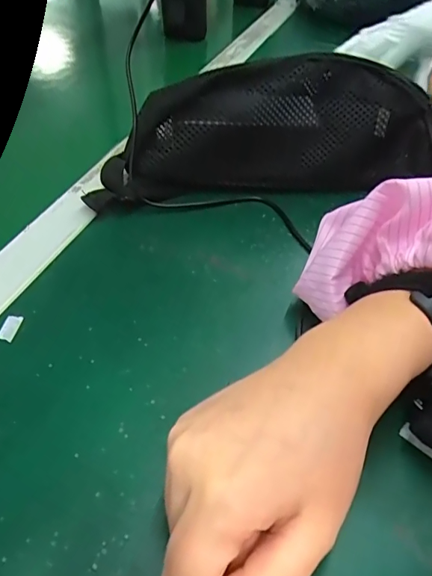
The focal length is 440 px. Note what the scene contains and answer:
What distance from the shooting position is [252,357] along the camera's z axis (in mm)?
275

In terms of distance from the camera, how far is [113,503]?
0.683ft

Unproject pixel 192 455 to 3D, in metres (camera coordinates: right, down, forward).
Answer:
(-0.008, 0.060, 0.153)

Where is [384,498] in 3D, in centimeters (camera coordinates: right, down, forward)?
(8.5, 10.6, 21.3)

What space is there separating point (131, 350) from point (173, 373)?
0.033 m

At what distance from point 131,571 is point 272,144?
0.325 m

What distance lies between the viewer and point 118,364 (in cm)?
26.7

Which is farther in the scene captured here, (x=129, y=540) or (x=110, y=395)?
(x=110, y=395)

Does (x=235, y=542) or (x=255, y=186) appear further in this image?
(x=255, y=186)

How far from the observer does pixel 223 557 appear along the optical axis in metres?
0.137

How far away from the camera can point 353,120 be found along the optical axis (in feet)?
1.224

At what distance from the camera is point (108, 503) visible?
0.683ft

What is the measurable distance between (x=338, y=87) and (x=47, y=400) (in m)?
0.322

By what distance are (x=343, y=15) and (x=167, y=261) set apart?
636 mm

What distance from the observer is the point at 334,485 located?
0.493 feet

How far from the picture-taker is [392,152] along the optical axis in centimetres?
39.3

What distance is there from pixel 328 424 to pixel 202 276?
18.0 cm

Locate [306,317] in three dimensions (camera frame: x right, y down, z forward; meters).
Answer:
(0.060, 0.020, 0.290)

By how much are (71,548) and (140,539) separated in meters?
0.031

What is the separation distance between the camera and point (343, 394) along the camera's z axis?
0.570 ft

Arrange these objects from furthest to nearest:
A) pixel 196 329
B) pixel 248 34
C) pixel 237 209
1. pixel 248 34
2. pixel 237 209
3. pixel 196 329

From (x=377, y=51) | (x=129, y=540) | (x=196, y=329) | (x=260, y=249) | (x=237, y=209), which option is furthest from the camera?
(x=377, y=51)

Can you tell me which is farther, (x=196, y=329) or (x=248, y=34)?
(x=248, y=34)
